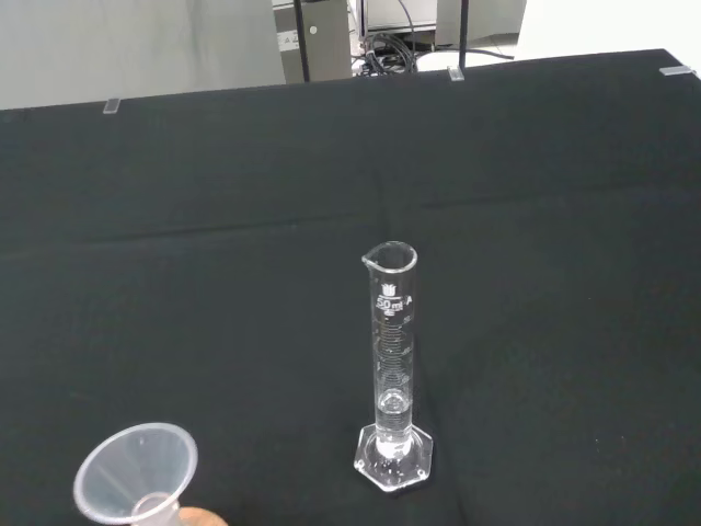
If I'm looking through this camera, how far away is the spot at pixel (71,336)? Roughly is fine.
0.62 m.
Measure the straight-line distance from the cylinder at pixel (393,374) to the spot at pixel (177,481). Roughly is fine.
0.15 m.
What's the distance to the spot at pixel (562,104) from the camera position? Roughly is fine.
0.91 m.
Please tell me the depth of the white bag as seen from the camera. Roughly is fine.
No white bag in this image.
